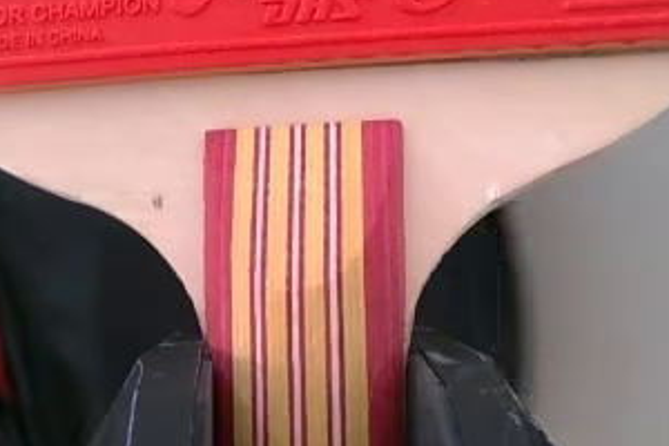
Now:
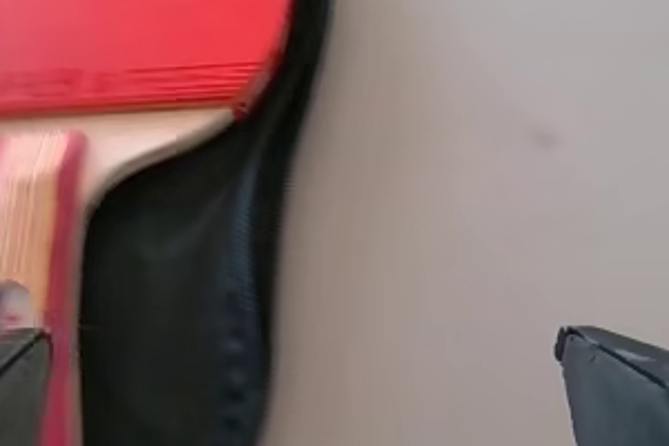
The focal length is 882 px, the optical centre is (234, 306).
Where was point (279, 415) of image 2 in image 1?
[527, 347]
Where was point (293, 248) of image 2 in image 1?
hidden
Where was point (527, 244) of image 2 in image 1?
out of view
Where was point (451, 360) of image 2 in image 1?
out of view
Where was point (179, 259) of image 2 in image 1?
hidden
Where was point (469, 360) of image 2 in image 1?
out of view
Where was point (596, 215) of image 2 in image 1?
out of view
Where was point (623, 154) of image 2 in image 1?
out of view
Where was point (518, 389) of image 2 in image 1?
out of view
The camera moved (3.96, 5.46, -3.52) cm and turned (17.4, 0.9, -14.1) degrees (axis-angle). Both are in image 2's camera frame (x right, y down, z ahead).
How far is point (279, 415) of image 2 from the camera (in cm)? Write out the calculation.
In image 1: (527, 347)
Lens distortion: small
Corrected for the turn = (527, 347) rotated by (-17.4, -0.9, 14.1) degrees = (479, 701)
Parallax in y = 701 - 415 = 286 px
Pixels from centre = 701 - 306 = 395 px
Depth = (focal length * move down - pixels from centre * move ahead) / parallax = (882 * 5.46 - 395 * (-3.52)) / 286 = (4815.72 - (-1390.4)) / 286 = 6206.12 / 286 = 21.7 cm
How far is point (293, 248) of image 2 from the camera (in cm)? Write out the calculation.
In image 1: hidden, so can't triangulate
Estimated depth ~ 24.3 cm
